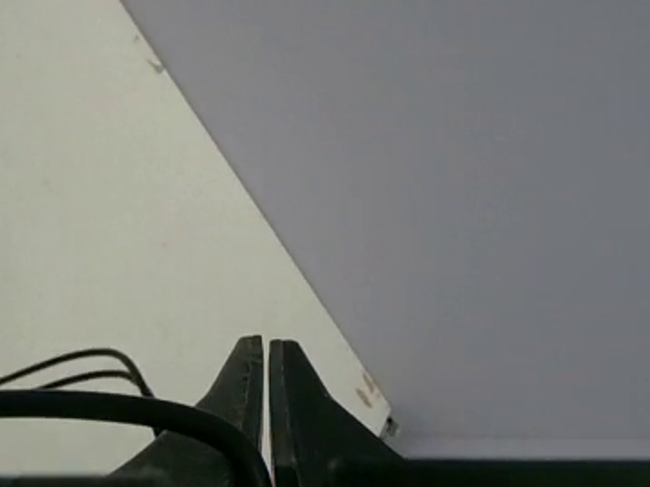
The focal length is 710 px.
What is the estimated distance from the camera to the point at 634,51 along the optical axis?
45.8 centimetres

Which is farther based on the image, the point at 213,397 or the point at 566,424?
the point at 566,424

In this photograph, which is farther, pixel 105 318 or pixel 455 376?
pixel 455 376

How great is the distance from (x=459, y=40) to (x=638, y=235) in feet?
0.652

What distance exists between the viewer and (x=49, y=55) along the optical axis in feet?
1.732

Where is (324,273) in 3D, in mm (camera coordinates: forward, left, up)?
(709, 2, -29)

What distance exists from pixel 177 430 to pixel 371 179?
527 mm

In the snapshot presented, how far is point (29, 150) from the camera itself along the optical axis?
50.3cm

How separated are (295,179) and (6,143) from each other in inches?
10.01

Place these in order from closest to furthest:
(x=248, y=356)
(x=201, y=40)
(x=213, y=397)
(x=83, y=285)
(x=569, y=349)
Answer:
1. (x=213, y=397)
2. (x=248, y=356)
3. (x=83, y=285)
4. (x=201, y=40)
5. (x=569, y=349)

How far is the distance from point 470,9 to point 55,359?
14.80 inches

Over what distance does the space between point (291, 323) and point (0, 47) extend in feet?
1.185

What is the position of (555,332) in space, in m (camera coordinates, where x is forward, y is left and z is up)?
(0.637, -0.200, -0.078)

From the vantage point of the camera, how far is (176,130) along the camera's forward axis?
0.619 metres

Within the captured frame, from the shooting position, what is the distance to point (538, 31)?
473 millimetres

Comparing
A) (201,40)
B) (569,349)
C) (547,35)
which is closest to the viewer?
(547,35)

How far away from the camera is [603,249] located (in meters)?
0.563

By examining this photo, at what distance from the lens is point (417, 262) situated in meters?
0.650

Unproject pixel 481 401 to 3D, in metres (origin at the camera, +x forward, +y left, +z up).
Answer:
(0.739, -0.158, -0.161)

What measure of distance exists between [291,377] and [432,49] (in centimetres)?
43.6

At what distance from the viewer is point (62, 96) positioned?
0.531m

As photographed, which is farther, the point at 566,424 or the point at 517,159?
the point at 566,424

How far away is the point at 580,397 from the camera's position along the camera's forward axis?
67.7cm
